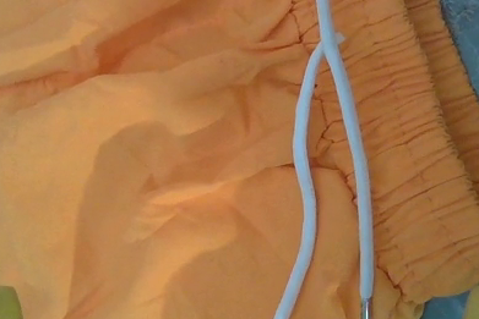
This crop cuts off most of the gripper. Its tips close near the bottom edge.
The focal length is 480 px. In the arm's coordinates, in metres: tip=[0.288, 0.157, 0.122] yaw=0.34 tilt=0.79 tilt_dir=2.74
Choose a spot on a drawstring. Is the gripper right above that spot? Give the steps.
Drawstring: pixel (327, 49)
Going straight down, the gripper lands at: (389, 246)
Error right in the image: about -0.017 m
Error up in the image: about 0.066 m
Image right, in the arm's axes = (cos(yaw), sin(yaw)) = (cos(0.34), sin(0.34)) = (0.943, 0.333)
Image up, in the arm's axes = (-sin(yaw), cos(yaw)) = (-0.333, 0.943)
Move = error right * image right + error up * image up = -0.017 * (0.943, 0.333) + 0.066 * (-0.333, 0.943) = (-0.038, 0.057) m
Goal = tip + move = (0.288, 0.157) + (-0.038, 0.057) = (0.250, 0.214) m
Length of the move = sqrt((-0.038)^2 + 0.057^2) = 0.069 m
Lined up (within 0.02 m)? 0.069 >= 0.02, so no
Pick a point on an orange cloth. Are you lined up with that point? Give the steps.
Orange cloth: pixel (98, 21)
Going straight down, the gripper lands at: (389, 246)
Error right in the image: about -0.132 m
Error up in the image: about 0.094 m
Image right, in the arm's axes = (cos(yaw), sin(yaw)) = (cos(0.34), sin(0.34)) = (0.943, 0.333)
Image up, in the arm's axes = (-sin(yaw), cos(yaw)) = (-0.333, 0.943)
Move = error right * image right + error up * image up = -0.132 * (0.943, 0.333) + 0.094 * (-0.333, 0.943) = (-0.156, 0.045) m
Goal = tip + move = (0.288, 0.157) + (-0.156, 0.045) = (0.132, 0.202) m
Length of the move = sqrt((-0.156)^2 + 0.045^2) = 0.162 m
Lined up (within 0.02 m)? 0.162 >= 0.02, so no
